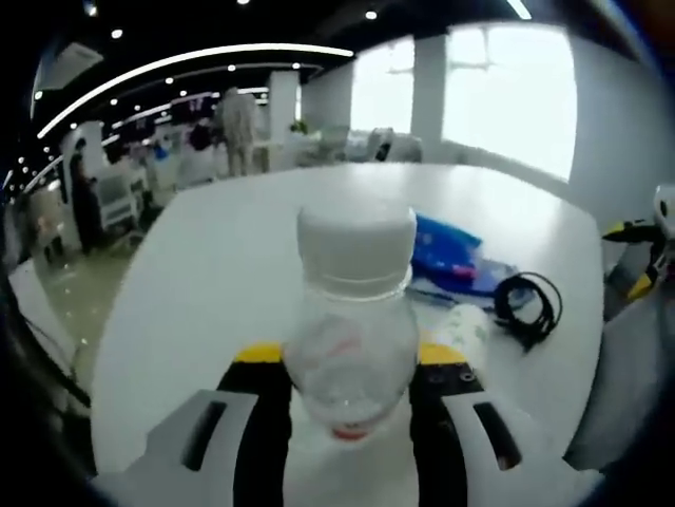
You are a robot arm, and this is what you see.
1. What's the camera's distance to point <447, 336>? Give it in inches. Leave out the unit.
6.0
2. What's the camera's distance to point <399, 368>? Give it in inches. Leave out the unit.
2.9
3. What's the camera's distance to point <228, 109>? Give it in inches. Leave out the unit.
72.8
4. What's the camera's distance to point <289, 300>? Give it in inches. Leave out the unit.
10.5
